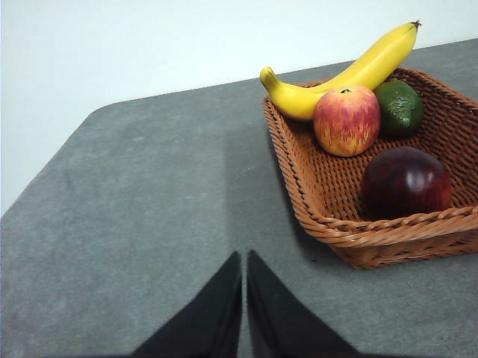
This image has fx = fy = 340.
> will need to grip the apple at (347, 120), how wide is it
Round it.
7 centimetres
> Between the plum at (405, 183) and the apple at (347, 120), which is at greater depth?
the apple
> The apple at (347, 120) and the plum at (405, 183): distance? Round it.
12 centimetres
